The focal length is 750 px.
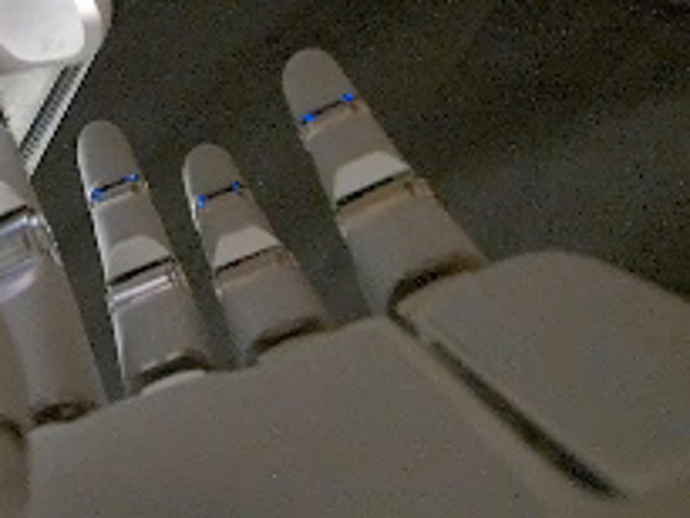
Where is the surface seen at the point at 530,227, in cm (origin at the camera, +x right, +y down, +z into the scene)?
(11.4, -2.2, 58.2)

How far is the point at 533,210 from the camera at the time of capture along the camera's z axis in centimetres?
58.2

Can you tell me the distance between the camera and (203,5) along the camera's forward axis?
74.3 cm

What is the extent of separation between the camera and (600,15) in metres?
0.572

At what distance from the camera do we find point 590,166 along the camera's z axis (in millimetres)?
568

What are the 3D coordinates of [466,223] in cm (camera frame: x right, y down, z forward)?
(7.8, -2.5, 60.2)

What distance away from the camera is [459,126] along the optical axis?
608 millimetres

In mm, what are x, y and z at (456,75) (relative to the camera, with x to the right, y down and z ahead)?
(74, -128, 613)

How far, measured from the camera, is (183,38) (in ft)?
2.475

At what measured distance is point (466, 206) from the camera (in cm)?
60.2

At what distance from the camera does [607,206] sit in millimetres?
561

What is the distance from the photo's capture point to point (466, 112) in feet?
1.990
